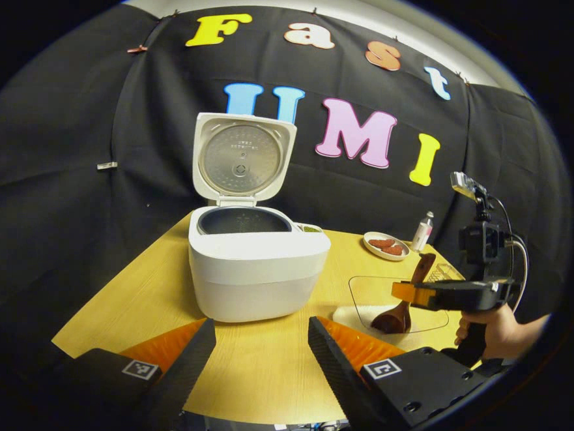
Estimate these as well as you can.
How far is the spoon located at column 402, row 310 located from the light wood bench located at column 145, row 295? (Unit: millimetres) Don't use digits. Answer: Five hundred thirty millimetres.
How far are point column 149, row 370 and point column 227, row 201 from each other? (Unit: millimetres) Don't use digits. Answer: Five hundred nine millimetres.
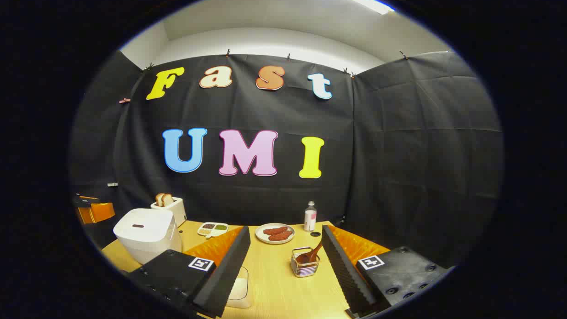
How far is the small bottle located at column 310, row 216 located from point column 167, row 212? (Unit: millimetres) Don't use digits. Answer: Six hundred eighty-two millimetres.
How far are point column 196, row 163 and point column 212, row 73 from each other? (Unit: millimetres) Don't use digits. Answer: Seven hundred thirty millimetres.
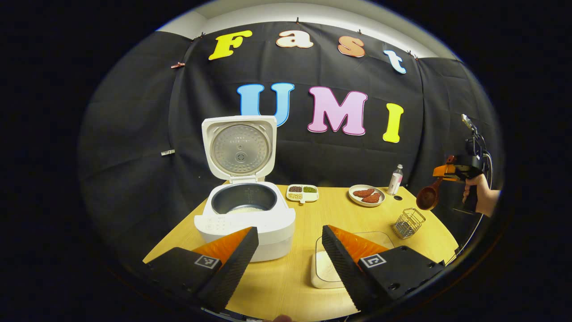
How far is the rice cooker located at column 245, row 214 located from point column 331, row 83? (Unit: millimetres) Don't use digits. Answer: Eight hundred forty-three millimetres.
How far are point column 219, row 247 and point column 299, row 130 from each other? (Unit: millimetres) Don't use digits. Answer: Seven hundred seventy-four millimetres.
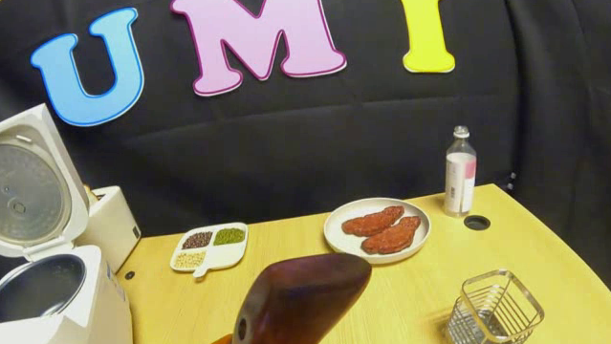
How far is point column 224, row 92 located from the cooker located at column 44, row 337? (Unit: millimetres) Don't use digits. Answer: Six hundred thirty-three millimetres.
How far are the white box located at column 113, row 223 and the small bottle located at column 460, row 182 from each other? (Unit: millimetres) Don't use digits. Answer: Seven hundred twenty-three millimetres.
